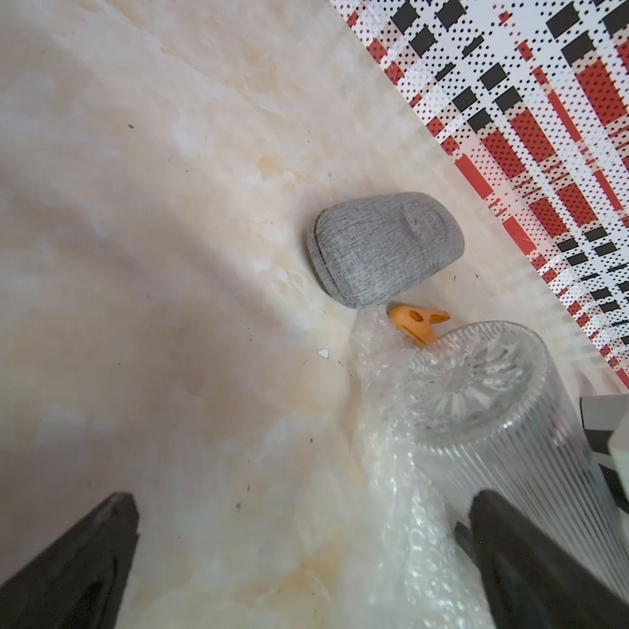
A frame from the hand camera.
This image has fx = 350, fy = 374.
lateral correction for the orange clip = right
